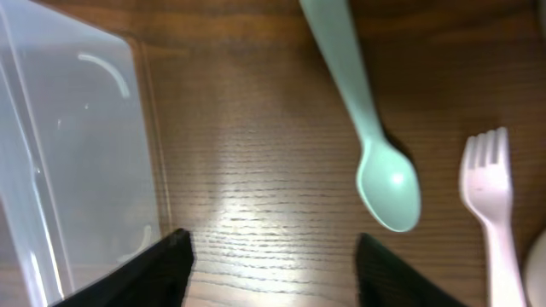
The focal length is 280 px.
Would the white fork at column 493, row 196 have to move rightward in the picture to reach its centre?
no

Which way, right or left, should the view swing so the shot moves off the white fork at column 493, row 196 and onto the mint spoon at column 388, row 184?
left

